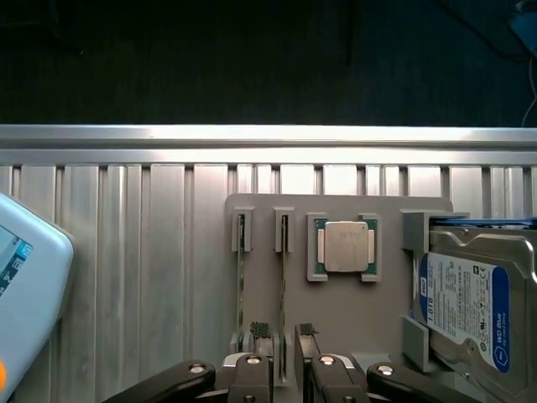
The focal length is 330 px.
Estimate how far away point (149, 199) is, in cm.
30.5
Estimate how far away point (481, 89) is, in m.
1.189
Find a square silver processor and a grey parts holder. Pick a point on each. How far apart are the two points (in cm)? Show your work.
Square silver processor: at (346, 237), depth ≈ 28.3 cm
Grey parts holder: at (355, 310), depth ≈ 29.4 cm
Offset across the image ≈ 6.7 cm
Depth offset = 29.4 − 28.3 = 1.1 cm
Straight-line distance = √(offset across the image² + depth offset²) = √(6.7² + 1.1²) = 6.8 cm
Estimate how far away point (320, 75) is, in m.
1.161
